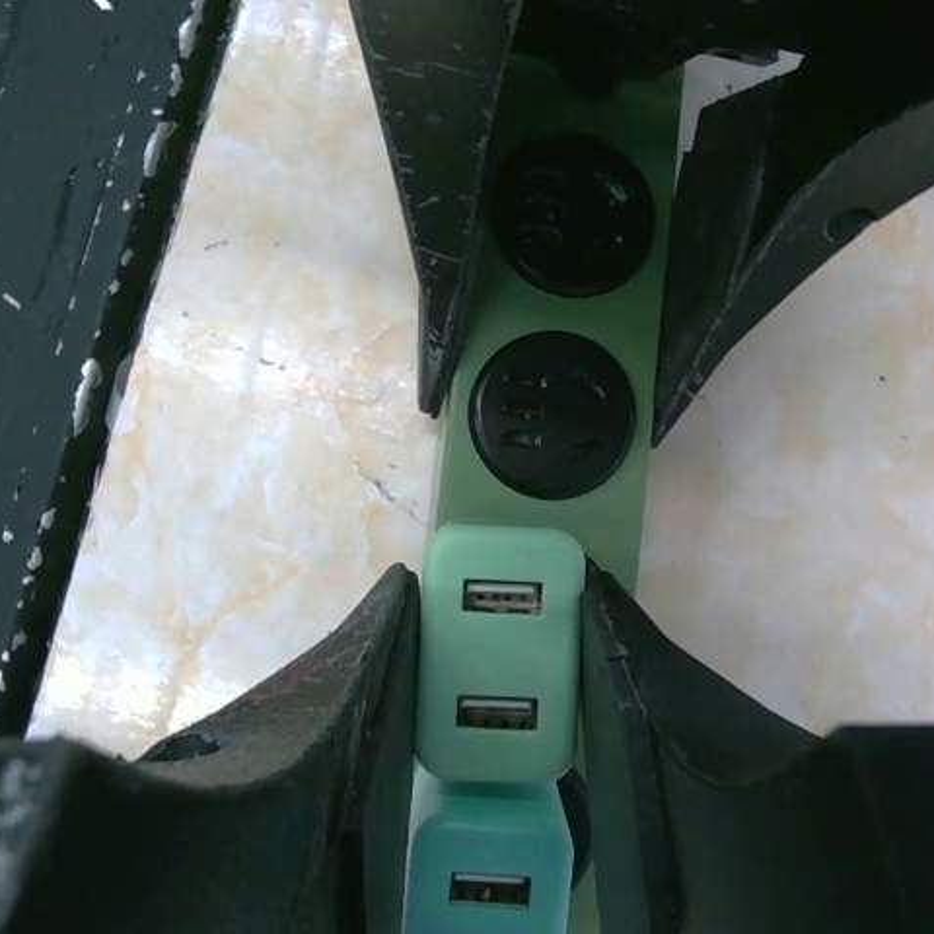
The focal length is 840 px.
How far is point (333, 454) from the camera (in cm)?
20.9
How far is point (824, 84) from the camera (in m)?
0.131
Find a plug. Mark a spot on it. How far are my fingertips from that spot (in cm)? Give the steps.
Where the fingertips would meet: pixel (509, 589), depth ≈ 14.9 cm
Plug: pixel (499, 569), depth ≈ 13.0 cm
Forward = object depth - fingertip depth = 13.0 - 14.9 = -1.9 cm
Right of the fingertips ≈ -0.1 cm
Down from the fingertips ≈ -0.6 cm
Distance = sqrt(forward^2 + right^2 + down^2) = sqrt((-1.9)^2 + (-0.1)^2 + (-0.6)^2) = 2.0 cm
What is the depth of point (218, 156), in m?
0.210
